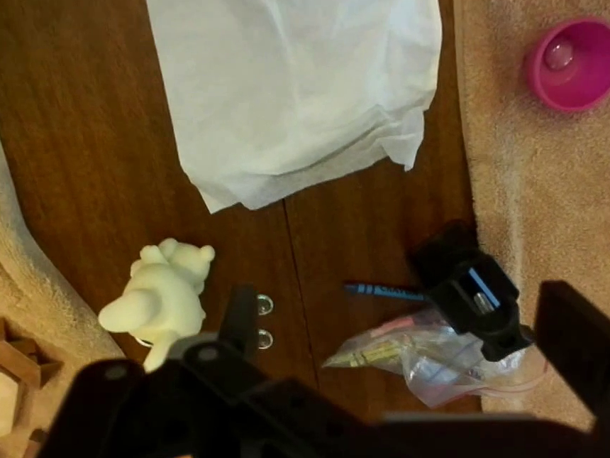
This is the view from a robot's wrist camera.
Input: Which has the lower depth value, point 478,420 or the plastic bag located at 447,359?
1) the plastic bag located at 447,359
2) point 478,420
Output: 2)
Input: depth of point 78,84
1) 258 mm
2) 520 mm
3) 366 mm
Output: 3)
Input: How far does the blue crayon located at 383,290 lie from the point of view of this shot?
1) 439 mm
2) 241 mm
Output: 1)
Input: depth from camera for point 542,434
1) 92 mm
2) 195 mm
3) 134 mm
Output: 1)
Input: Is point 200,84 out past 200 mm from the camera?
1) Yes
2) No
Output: 1)
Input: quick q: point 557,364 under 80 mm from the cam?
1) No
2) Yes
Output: 1)
